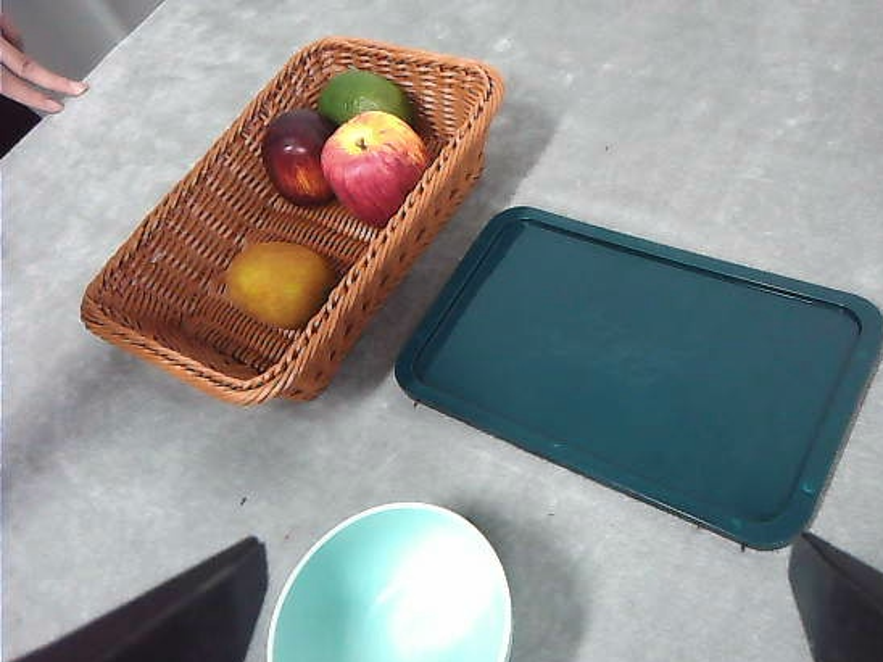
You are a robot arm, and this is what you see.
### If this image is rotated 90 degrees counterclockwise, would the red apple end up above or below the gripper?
below

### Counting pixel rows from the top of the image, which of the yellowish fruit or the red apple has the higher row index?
the yellowish fruit

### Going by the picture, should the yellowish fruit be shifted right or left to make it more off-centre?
left

